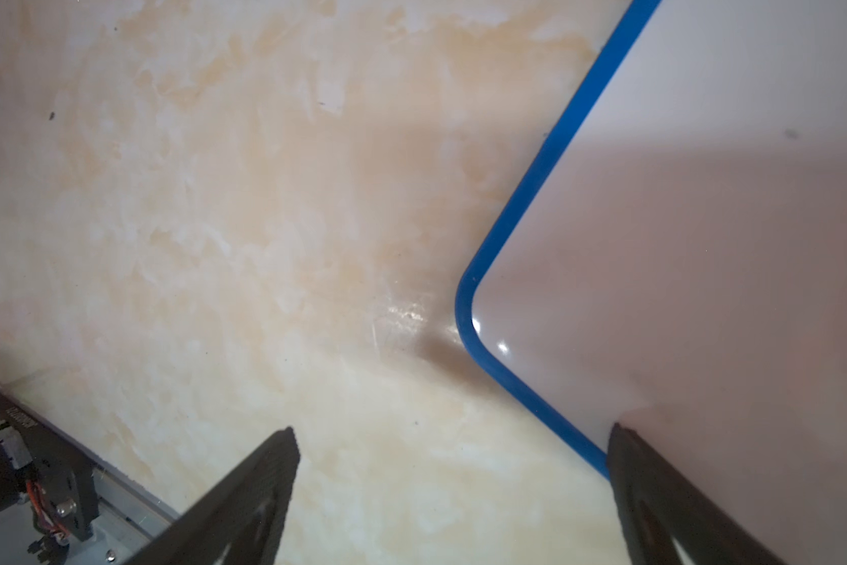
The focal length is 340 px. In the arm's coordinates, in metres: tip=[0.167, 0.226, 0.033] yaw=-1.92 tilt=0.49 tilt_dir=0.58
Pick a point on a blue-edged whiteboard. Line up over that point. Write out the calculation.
Blue-edged whiteboard: at (749, 227)
Going straight down, the gripper lands at: (477, 404)
Gap right in the picture: about 0.067 m
Gap up in the picture: about 0.059 m
Picture right, in the arm's axes = (cos(yaw), sin(yaw)) = (cos(-1.92), sin(-1.92)) = (-0.342, -0.940)
Picture up, in the arm's axes = (-sin(yaw), cos(yaw)) = (0.940, -0.342)
Move = gap right * picture right + gap up * picture up = 0.067 * (-0.342, -0.940) + 0.059 * (0.940, -0.342) = (0.033, -0.083) m
Target = tip + move = (0.167, 0.226) + (0.033, -0.083) = (0.200, 0.143) m
Distance to move = sqrt(0.033^2 + (-0.083)^2) = 0.089 m
Lined up before the move (within 0.02 m)? 0.089 >= 0.02, so no
